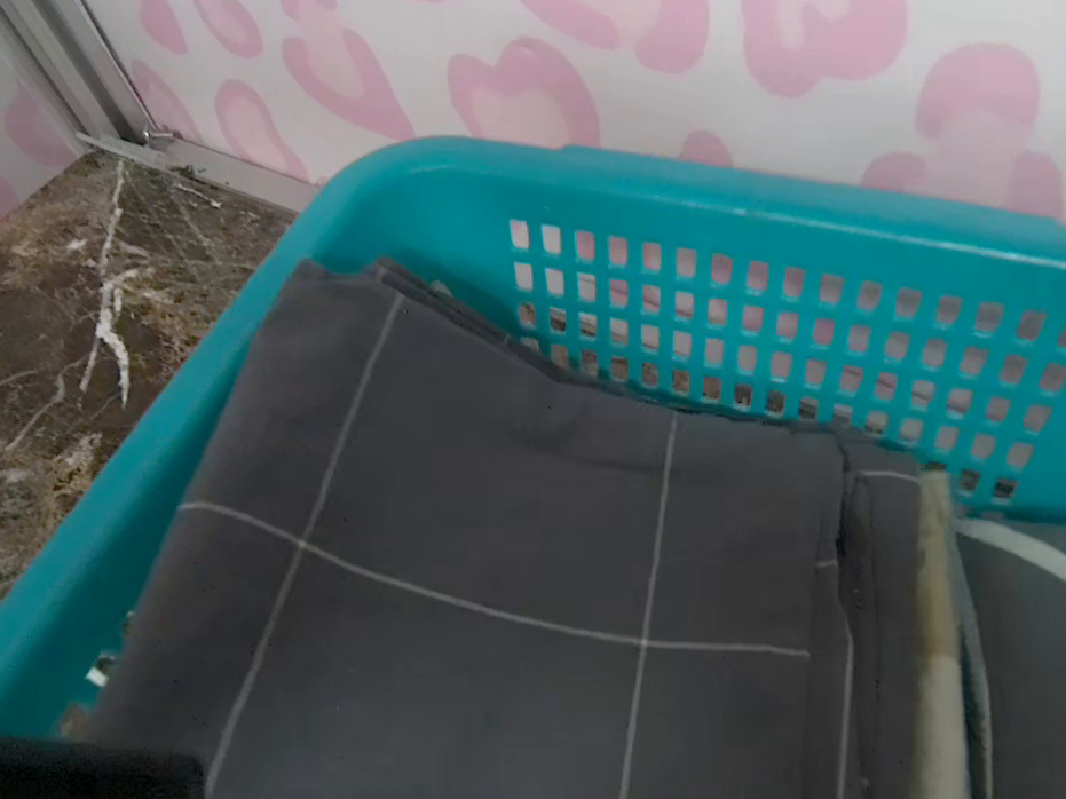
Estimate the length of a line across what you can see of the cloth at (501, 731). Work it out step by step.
True span ~ 17.0 cm
Edge pixels: (110, 685), (907, 780)
Apparent span = sqrt((907 - 110)**2 + (780 - 685)**2) = 803 px
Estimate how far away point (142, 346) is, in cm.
34.3
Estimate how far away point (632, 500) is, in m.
0.209
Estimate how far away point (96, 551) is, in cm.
16.0
